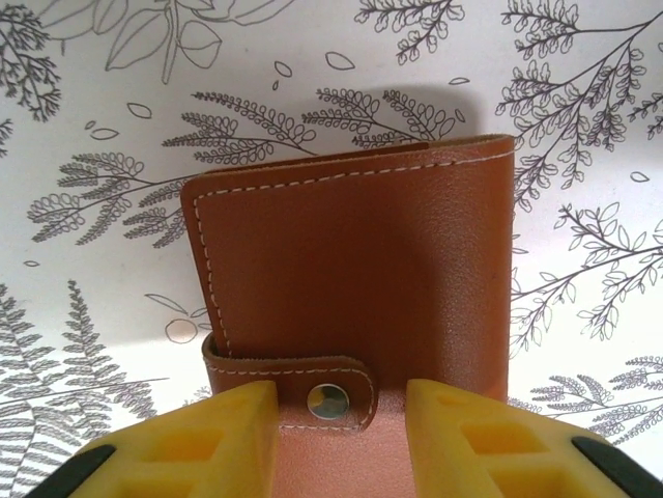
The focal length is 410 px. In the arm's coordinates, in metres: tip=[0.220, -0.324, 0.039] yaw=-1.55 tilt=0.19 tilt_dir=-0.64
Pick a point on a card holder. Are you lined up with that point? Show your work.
Card holder: at (352, 280)
Going straight down, the gripper lands at: (342, 397)
Gap right in the picture ≈ 0.003 m
Gap up in the picture ≈ 0.029 m
Picture right, in the arm's axes = (cos(yaw), sin(yaw)) = (cos(-1.55), sin(-1.55)) = (0.021, -1.000)
Picture up, in the arm's axes = (-sin(yaw), cos(yaw)) = (1.000, 0.021)
Move = gap right × picture right + gap up × picture up = 0.003 × (0.021, -1.000) + 0.029 × (1.000, 0.021) = (0.029, -0.002) m
Target = tip + move = (0.220, -0.324) + (0.029, -0.002) = (0.249, -0.326) m
Length of the move = √(0.029² + (-0.002)²) = 0.029 m
Lined up (within 0.02 m)? 0.029 ≥ 0.02, so no
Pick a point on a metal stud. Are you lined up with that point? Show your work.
Metal stud: at (329, 400)
Going straight down, the gripper lands at: (342, 397)
Gap right in the picture ≈ -0.004 m
Gap up in the picture ≈ 0.002 m
Picture right, in the arm's axes = (cos(yaw), sin(yaw)) = (cos(-1.55), sin(-1.55)) = (0.021, -1.000)
Picture up, in the arm's axes = (-sin(yaw), cos(yaw)) = (1.000, 0.021)
Move = gap right × picture right + gap up × picture up = -0.004 × (0.021, -1.000) + 0.002 × (1.000, 0.021) = (0.002, 0.004) m
Target = tip + move = (0.220, -0.324) + (0.002, 0.004) = (0.222, -0.320) m
Length of the move = √(0.002² + 0.004²) = 0.004 m
Lined up (within 0.02 m)? 0.004 < 0.02, so yes
